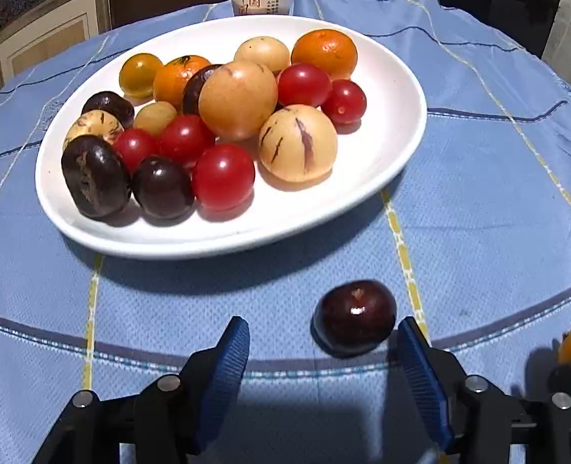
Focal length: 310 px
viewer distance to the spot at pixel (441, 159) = 18.3 centimetres.
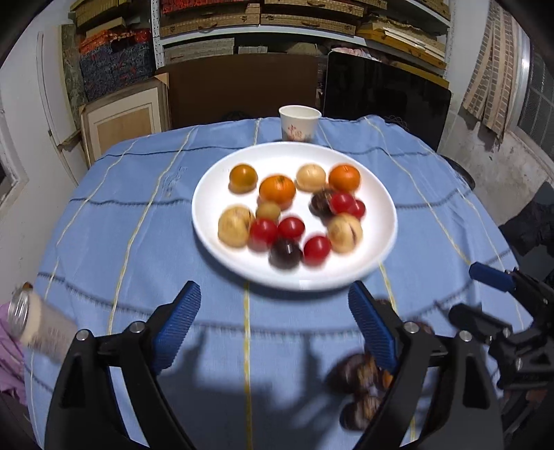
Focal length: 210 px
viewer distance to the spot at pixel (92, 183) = 31.6 centimetres.
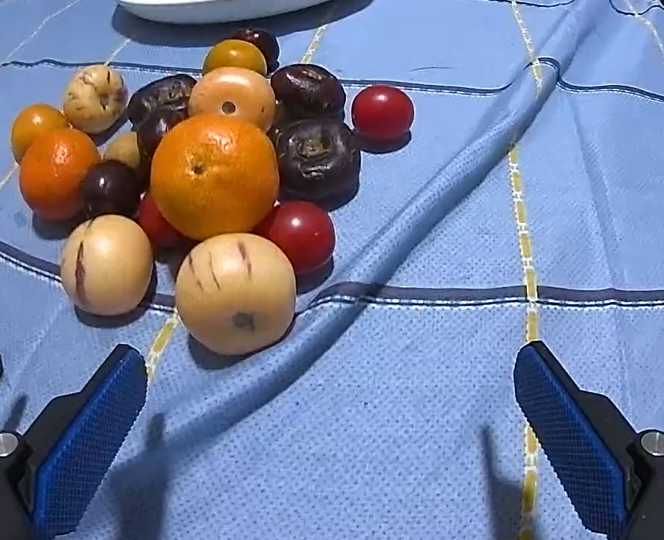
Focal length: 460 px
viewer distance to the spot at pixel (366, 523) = 12.8 centimetres.
